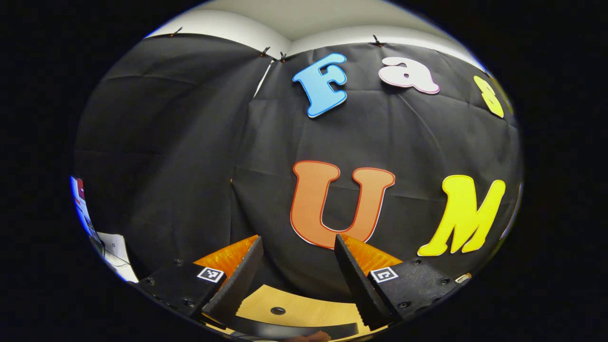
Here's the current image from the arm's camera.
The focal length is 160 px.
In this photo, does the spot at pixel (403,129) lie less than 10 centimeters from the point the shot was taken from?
no
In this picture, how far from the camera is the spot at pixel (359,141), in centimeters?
39.3 centimeters
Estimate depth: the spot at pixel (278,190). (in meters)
0.470 meters
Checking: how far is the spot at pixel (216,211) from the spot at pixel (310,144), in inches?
17.9 inches
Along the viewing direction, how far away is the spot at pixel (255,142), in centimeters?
52.8 centimeters
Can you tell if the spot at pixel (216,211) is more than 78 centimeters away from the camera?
no
